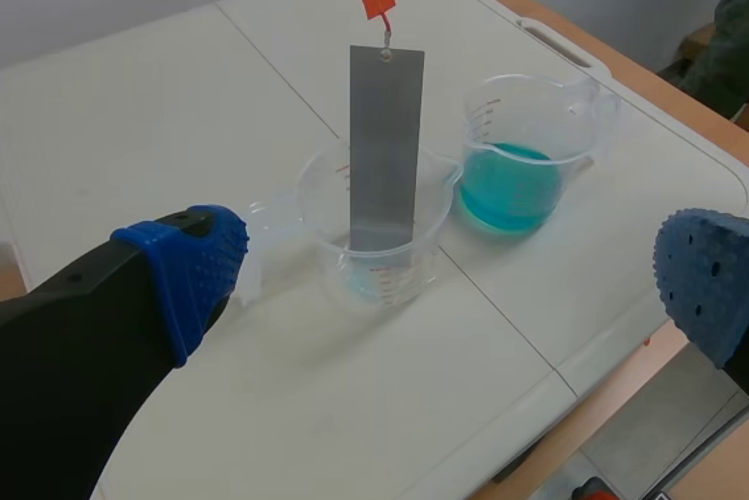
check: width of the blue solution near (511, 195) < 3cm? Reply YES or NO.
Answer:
NO
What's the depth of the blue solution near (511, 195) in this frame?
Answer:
About 37.0cm
